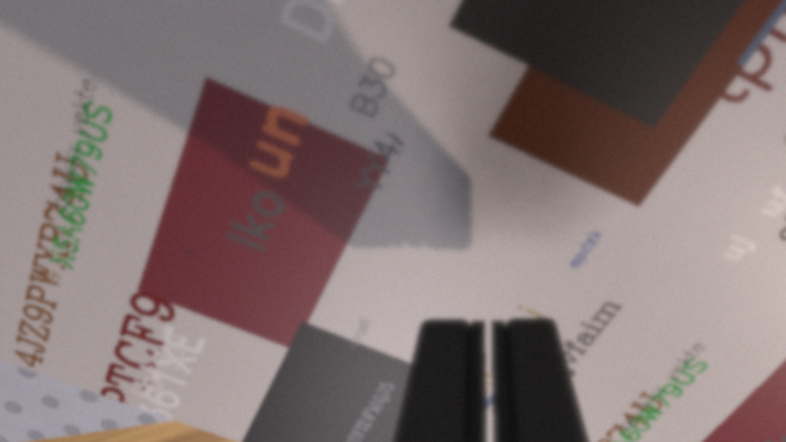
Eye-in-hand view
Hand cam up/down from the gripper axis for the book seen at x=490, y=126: Up.
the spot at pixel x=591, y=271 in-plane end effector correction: Right 0.017 m, up 0.003 m.
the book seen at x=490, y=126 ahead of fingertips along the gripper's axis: 0.017 m.
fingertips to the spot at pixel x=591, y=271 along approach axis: 0.017 m.
